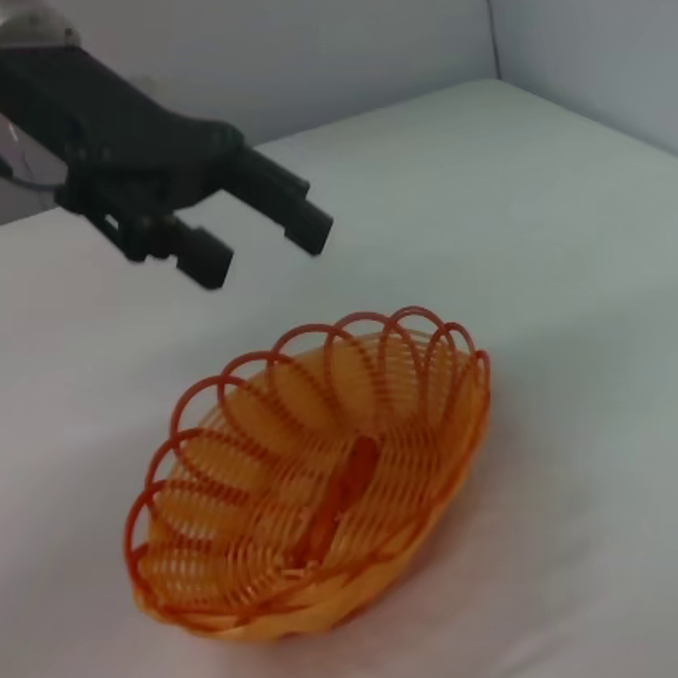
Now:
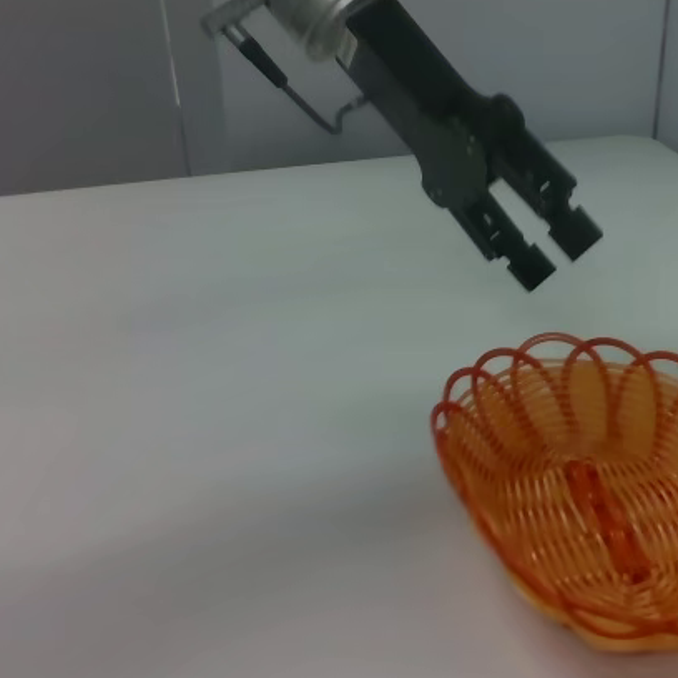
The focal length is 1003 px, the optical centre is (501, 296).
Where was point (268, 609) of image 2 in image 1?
[176, 641]
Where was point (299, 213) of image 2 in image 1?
hidden
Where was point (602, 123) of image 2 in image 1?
[442, 74]
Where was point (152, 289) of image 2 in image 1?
[7, 344]
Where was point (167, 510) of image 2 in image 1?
[58, 568]
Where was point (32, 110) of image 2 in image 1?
out of view
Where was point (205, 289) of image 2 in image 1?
[63, 332]
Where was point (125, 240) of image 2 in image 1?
out of view
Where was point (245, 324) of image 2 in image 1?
[110, 359]
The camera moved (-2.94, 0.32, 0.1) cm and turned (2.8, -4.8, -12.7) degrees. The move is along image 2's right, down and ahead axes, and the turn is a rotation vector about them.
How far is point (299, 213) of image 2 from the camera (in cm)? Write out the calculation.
In image 1: hidden, so can't triangulate
Depth by eye ≈ 76.6 cm
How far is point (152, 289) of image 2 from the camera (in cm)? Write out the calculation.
In image 1: (7, 344)
Lens distortion: too large to triangulate
Depth by eye ≈ 64.3 cm
